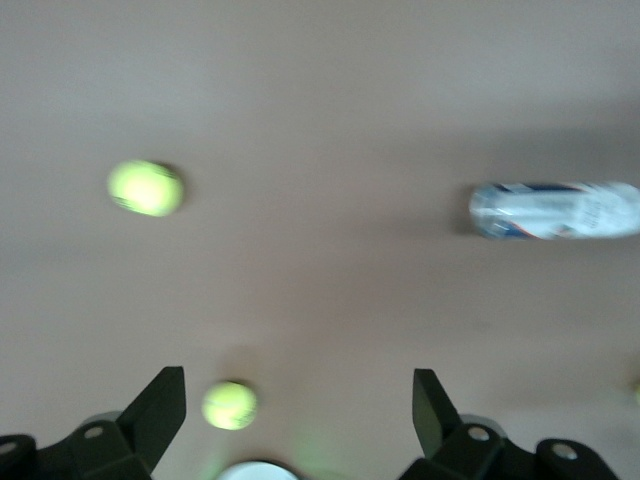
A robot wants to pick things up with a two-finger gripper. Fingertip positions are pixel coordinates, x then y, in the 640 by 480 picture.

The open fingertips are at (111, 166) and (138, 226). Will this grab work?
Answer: No

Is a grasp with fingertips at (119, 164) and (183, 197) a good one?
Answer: Yes

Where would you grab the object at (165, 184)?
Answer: [[129, 155], [169, 217]]

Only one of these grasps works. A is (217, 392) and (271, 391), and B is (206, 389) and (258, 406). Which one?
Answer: B

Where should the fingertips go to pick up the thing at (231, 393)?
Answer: [[205, 397], [257, 407]]

